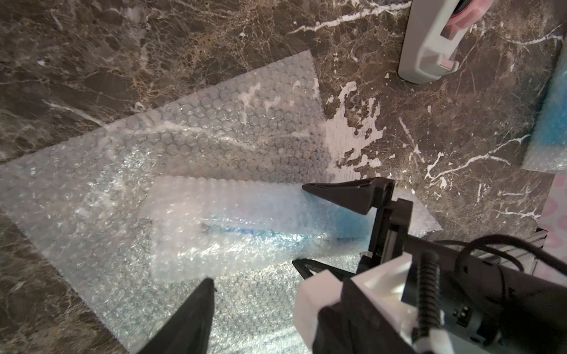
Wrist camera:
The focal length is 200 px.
Prompt: How far are the pincers' tips from the bubble wrap sheet at (239, 130)?
Response: Approx. 0.157 m

